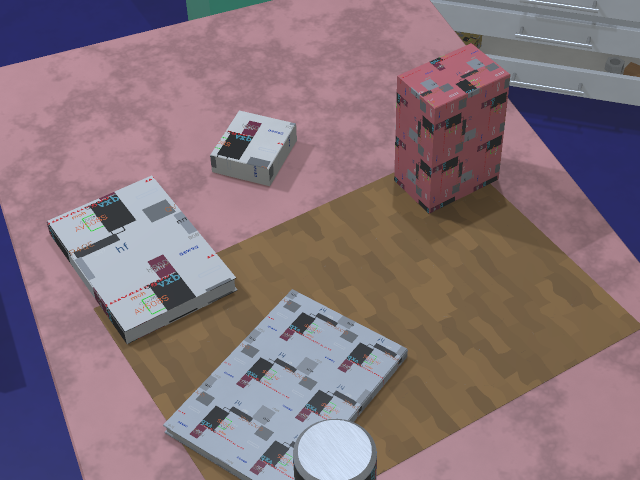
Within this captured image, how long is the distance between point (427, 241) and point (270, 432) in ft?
0.964

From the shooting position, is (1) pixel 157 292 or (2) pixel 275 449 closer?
(2) pixel 275 449

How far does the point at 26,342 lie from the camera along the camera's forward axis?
2.391 m

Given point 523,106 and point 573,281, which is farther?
point 523,106

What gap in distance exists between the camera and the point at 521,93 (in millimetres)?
2893

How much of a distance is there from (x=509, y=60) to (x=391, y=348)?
166.3 cm

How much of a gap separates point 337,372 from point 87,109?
1.650ft

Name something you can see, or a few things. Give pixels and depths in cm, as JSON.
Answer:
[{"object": "box", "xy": [450, 126], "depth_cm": 122.3}]

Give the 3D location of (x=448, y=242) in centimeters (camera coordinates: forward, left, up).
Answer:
(126.7, -13.5, -0.3)

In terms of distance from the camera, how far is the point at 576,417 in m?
1.109

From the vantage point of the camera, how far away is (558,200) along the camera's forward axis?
1308mm

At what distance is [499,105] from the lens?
124.8cm

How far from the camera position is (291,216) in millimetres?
1300

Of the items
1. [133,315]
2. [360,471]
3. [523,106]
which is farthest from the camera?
[523,106]

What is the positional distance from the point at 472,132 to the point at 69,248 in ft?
1.423

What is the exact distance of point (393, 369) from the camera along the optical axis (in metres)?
1.143

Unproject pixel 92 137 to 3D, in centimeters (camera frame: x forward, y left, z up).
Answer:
(139.8, 26.4, 11.9)

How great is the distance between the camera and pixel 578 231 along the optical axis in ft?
4.181
